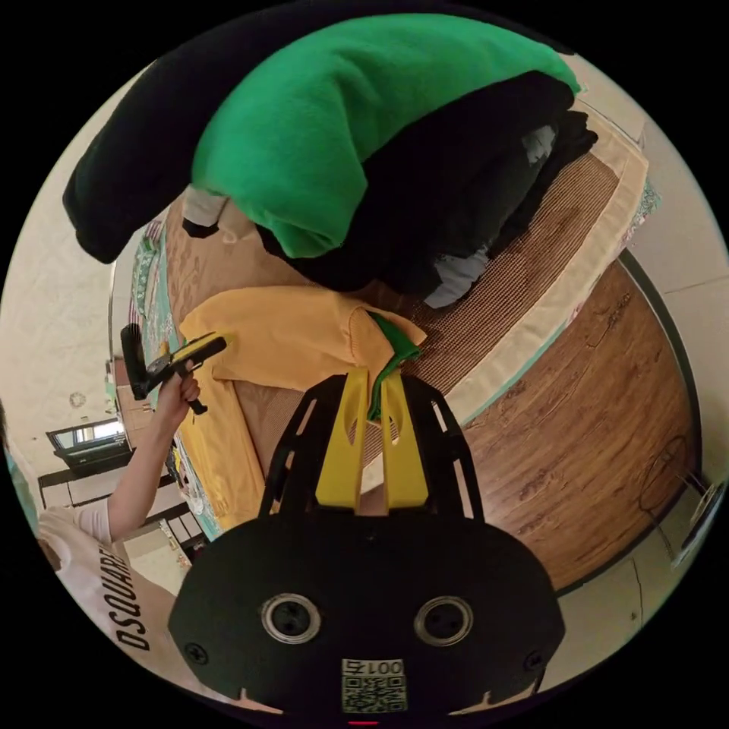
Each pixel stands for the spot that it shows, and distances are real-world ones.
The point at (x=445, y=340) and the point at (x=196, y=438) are 811mm apart.
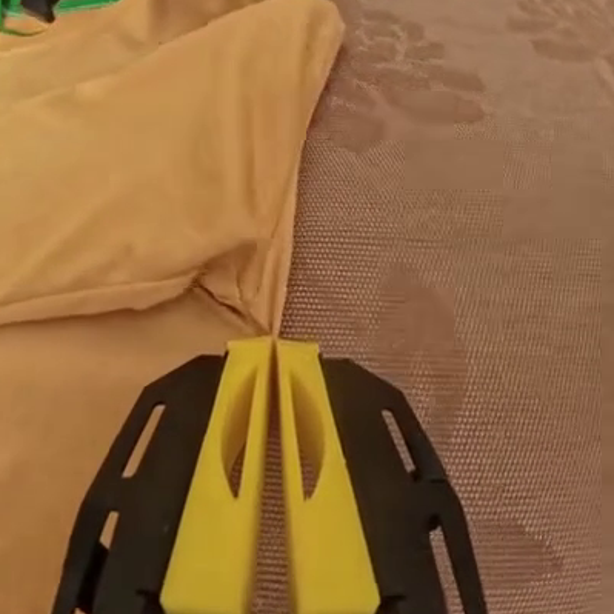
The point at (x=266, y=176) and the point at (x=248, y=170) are 10mm apart.
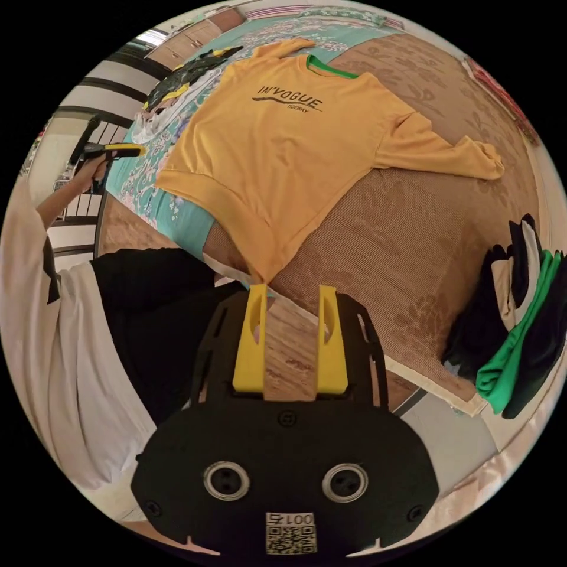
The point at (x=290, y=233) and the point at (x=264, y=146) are 203mm apart.
